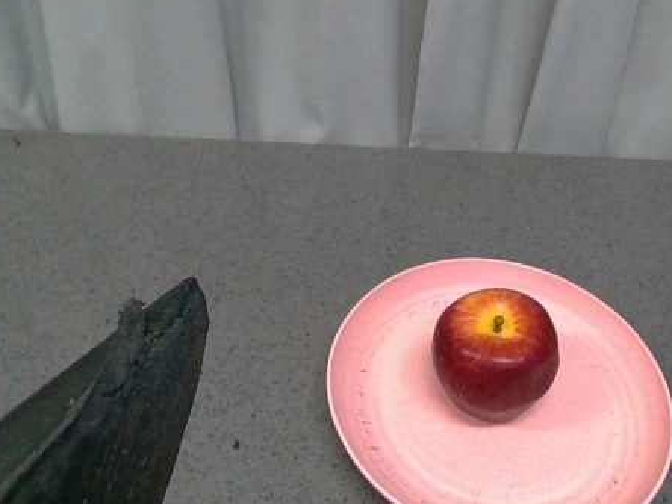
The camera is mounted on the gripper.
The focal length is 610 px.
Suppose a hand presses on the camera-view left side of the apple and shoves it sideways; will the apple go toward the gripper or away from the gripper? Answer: away from the gripper
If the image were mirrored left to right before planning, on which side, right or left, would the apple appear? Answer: left
